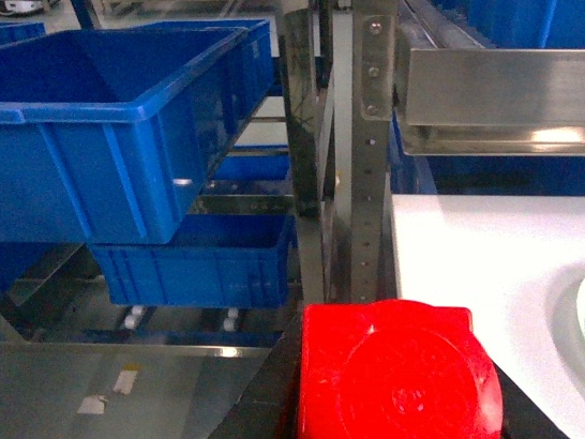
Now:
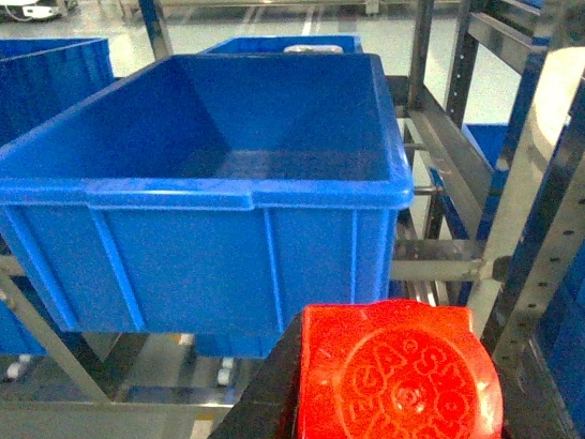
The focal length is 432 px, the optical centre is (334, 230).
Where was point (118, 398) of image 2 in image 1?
[34, 339]
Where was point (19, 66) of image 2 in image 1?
out of view
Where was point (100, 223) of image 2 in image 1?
out of view
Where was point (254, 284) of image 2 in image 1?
[49, 189]
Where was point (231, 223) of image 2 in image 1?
[11, 133]
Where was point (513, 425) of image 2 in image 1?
on the gripper
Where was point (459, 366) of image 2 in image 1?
on the gripper
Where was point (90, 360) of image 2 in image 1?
[3, 300]
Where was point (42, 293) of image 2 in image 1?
out of view
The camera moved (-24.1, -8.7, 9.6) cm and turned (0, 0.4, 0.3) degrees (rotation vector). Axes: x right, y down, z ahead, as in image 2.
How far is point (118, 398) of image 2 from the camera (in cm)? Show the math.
Match in image 1: (34, 339)
Lens distortion: small
With the camera's turn undone = (34, 339) rotated by (0, -0.4, -0.3) degrees = (30, 341)
Parallax in x = 30 - 118 = -88 px
Pixels from centre = 30 - 334 = -304 px
Depth = (focal length · move right - pixels from centre · move ahead) / parallax = (432 · (-24.1) - (-304) · 9.6) / (-88) = (-10411.2 - (-2918.4)) / (-88) = -7492.8 / (-88) = 85.1 cm
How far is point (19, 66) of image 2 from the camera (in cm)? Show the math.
Match in image 1: out of view, so can't triangulate
Depth ≈ 78.2 cm
